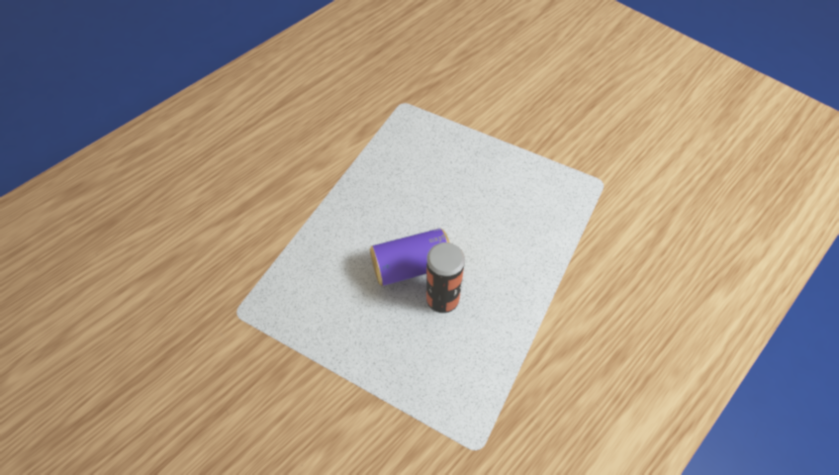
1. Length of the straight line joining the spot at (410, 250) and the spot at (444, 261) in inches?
Around 4.0in.
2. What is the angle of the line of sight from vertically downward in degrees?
Around 32°.
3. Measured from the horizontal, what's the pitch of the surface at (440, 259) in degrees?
Around 0°.
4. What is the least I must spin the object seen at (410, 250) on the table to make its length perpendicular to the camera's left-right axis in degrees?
Around 74°.
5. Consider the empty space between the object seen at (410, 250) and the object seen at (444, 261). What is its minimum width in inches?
Around 0.4in.
